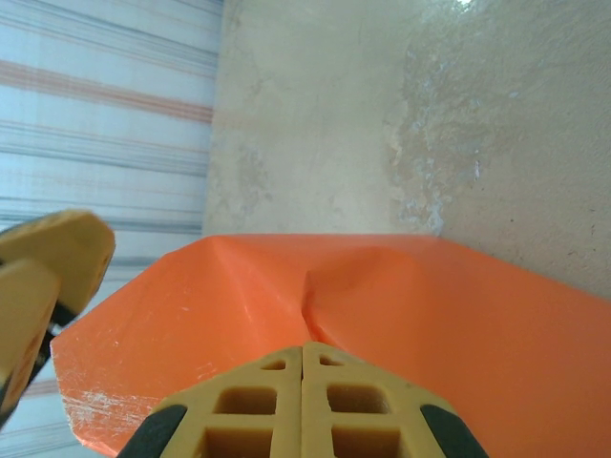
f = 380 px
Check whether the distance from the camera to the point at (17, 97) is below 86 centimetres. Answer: yes
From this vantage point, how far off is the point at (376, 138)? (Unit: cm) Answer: 31.3 centimetres
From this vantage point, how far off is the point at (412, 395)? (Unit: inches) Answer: 2.6 inches
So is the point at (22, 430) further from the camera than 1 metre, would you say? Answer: no
